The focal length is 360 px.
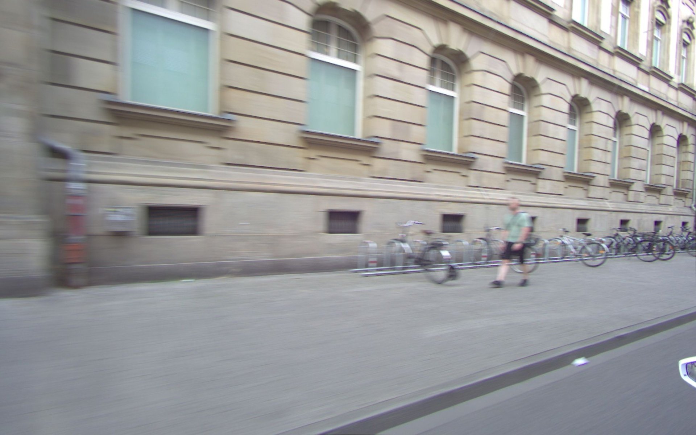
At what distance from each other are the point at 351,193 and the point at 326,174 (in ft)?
2.25

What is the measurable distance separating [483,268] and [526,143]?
5.82 m

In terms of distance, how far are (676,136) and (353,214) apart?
20.8 meters

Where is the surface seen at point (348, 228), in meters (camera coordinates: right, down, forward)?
(-0.05, 0.19, 8.16)

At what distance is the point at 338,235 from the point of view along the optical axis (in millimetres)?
7716

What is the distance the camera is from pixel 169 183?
601 cm

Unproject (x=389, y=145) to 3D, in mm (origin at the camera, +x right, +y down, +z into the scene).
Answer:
(955, -1742, 8702)

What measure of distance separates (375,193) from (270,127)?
2678mm

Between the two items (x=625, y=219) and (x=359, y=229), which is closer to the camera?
(x=359, y=229)

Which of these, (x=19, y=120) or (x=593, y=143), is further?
(x=593, y=143)

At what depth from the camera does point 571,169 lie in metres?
12.9

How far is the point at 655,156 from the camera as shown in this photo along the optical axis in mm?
17246

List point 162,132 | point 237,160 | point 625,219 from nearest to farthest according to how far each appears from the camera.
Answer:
point 162,132 → point 237,160 → point 625,219

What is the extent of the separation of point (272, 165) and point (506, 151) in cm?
835

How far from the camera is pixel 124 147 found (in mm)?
5928

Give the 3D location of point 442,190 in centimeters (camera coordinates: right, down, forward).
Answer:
(245, -77, 951)

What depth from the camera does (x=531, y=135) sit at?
12.0m

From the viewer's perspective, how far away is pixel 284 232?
707 cm

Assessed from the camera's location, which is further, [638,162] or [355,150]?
[638,162]

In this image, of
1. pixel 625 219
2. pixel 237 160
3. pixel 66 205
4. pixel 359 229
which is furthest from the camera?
pixel 625 219

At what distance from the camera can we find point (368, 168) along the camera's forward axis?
8432 mm

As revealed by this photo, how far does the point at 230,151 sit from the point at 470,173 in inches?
263

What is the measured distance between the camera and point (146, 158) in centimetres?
597
